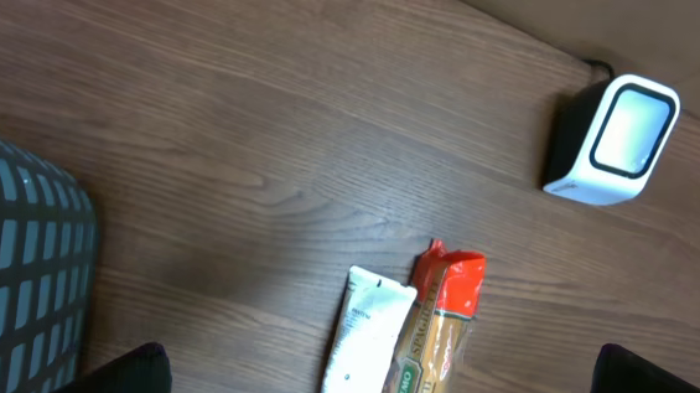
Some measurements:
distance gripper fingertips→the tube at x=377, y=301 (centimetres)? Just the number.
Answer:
28.7
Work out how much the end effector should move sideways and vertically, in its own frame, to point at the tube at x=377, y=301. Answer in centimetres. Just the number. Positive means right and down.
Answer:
0.2, 16.0
